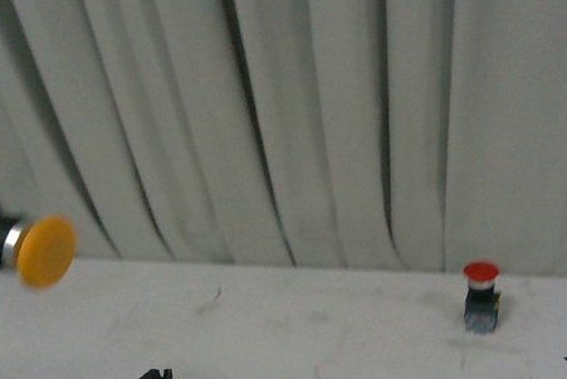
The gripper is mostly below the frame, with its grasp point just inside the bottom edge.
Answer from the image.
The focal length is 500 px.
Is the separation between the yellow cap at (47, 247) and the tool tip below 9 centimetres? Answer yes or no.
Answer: no
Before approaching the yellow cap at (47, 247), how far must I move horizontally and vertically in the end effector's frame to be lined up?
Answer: left: 13.6 centimetres, down: 4.6 centimetres
